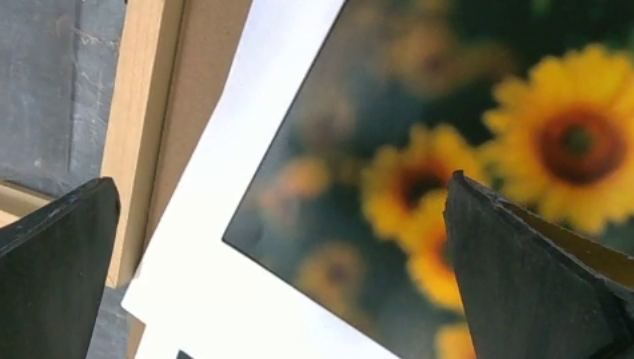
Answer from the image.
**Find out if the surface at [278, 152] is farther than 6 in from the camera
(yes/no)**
Yes.

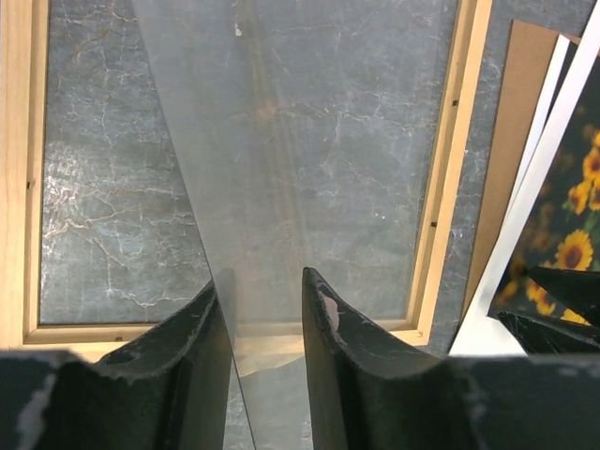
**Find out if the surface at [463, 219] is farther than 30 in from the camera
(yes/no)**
No.

